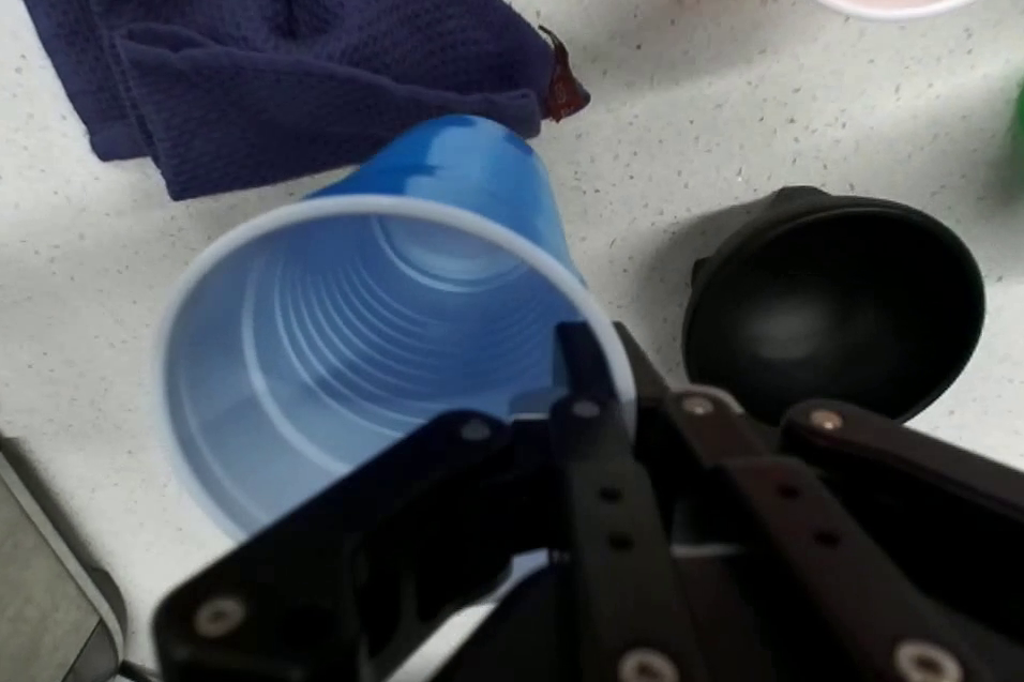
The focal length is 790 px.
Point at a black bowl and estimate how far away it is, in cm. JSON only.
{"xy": [838, 290], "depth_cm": 34.4}
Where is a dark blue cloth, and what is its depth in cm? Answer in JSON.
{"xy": [261, 35], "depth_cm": 29.8}
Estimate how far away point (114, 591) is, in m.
0.519
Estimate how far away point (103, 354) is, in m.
0.440
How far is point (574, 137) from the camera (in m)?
0.362
